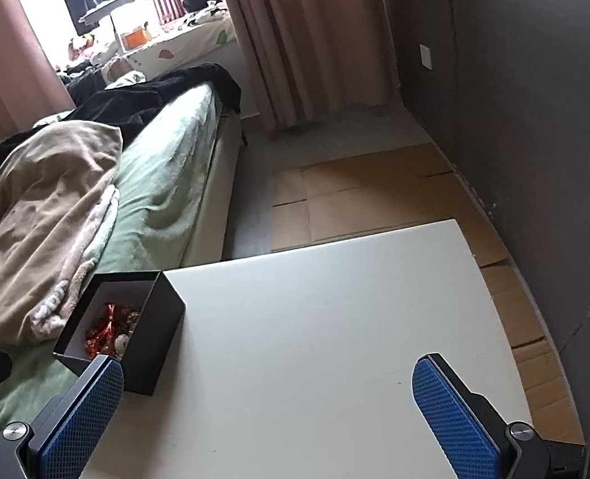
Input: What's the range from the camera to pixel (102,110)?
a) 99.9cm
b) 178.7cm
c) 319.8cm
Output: a
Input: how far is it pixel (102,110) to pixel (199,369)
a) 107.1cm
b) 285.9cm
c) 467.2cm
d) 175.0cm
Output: a
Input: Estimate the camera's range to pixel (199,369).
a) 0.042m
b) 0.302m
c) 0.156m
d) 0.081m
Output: b
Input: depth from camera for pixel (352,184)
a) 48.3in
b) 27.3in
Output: a
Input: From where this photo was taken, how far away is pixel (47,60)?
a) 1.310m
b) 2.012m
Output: a
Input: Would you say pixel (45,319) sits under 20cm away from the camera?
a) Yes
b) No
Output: b
